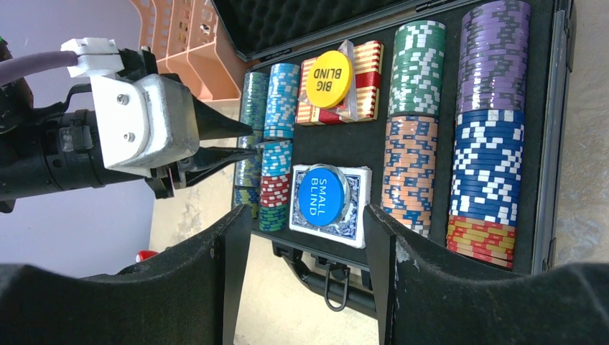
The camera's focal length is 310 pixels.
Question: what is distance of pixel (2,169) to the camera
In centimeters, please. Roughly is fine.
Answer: Approximately 20 cm.

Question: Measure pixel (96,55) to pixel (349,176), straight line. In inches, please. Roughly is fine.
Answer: They're about 7 in apart.

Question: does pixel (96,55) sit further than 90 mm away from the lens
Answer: yes

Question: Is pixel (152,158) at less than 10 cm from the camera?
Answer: no

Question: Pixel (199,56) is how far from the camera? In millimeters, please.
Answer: Depth: 452 mm.

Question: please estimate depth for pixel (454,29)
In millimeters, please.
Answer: It's roughly 219 mm from the lens.

